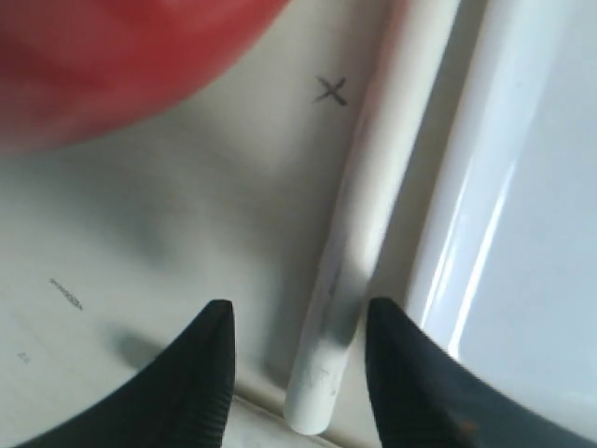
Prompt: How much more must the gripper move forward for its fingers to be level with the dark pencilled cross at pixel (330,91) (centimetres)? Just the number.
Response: 2.3

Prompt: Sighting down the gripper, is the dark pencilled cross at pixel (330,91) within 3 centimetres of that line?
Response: no

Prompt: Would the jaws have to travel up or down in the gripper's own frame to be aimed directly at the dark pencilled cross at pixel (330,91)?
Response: up

